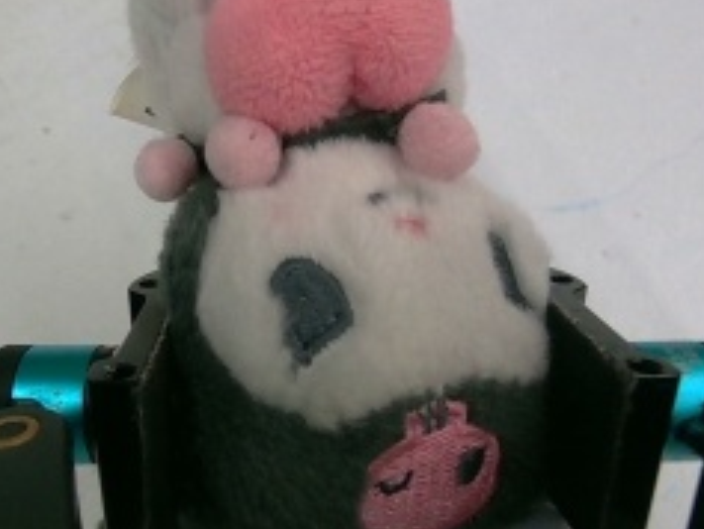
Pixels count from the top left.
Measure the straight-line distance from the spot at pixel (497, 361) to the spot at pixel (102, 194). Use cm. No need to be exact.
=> Roughly 16 centimetres.
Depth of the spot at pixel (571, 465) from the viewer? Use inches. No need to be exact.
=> Roughly 3 inches.
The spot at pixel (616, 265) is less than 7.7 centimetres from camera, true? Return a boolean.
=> False
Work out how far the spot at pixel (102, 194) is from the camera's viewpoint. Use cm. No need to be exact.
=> Roughly 19 centimetres.
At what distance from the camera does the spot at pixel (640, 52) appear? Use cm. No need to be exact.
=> Roughly 22 centimetres.
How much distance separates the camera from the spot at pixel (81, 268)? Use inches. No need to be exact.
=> Roughly 7 inches.
